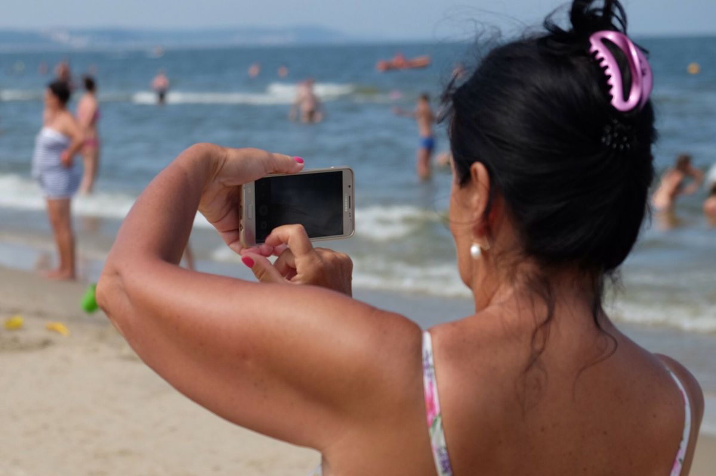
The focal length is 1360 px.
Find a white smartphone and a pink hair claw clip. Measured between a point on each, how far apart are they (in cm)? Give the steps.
White smartphone: pixel (300, 205), depth ~ 169.2 cm
Pink hair claw clip: pixel (616, 74), depth ~ 133.7 cm
Difference across the image ~ 34.8 cm
Depth difference = 169.2 - 133.7 = 35.5 cm
Distance = sqrt(difference across the image**2 + depth difference**2) = sqrt(34.8**2 + 35.5**2) = 49.7 cm
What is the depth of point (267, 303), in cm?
131.3
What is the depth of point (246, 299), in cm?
131.8
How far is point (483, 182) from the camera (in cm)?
136.3
